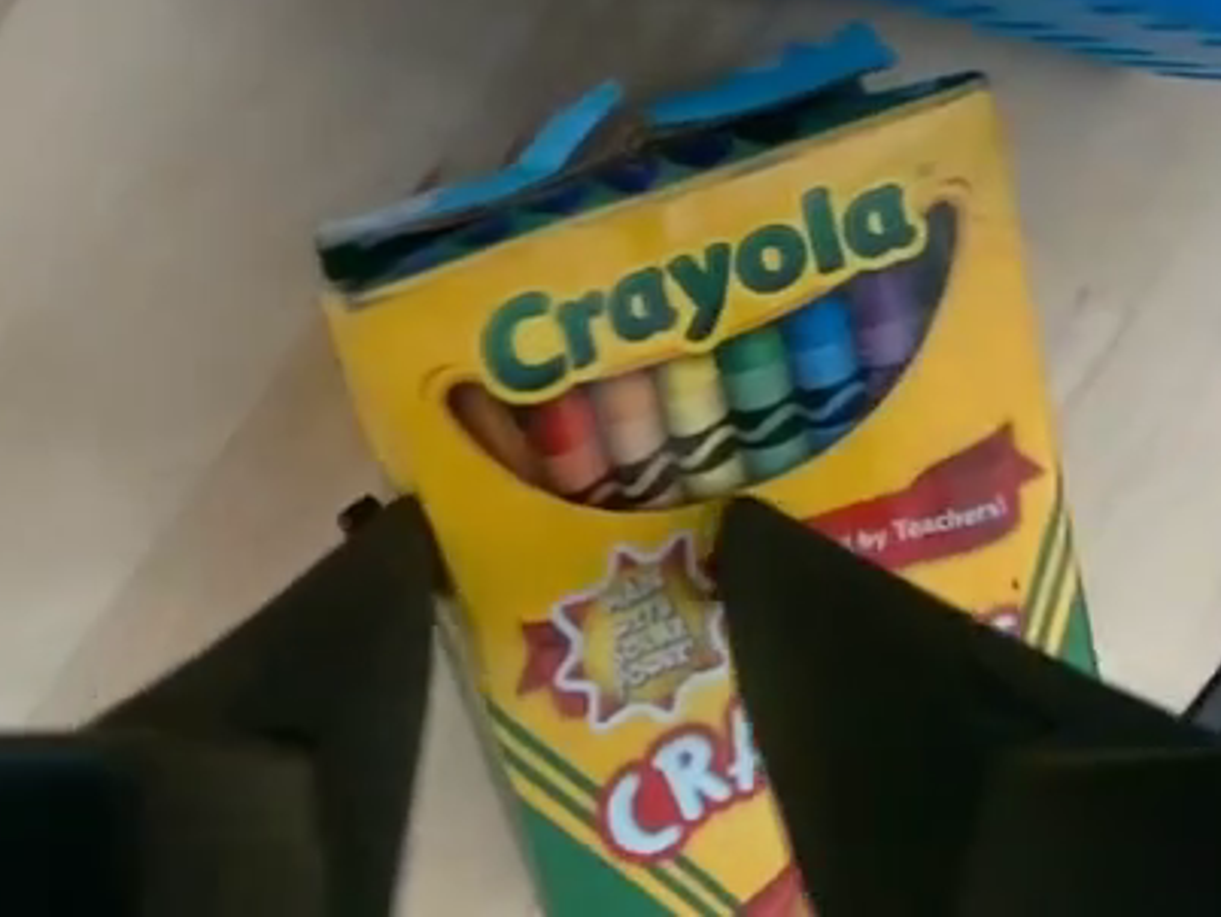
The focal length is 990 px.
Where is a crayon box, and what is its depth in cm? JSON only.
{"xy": [672, 323], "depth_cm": 8.9}
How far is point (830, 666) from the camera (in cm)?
7.7
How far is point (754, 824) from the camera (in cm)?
10.9
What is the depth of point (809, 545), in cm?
9.0
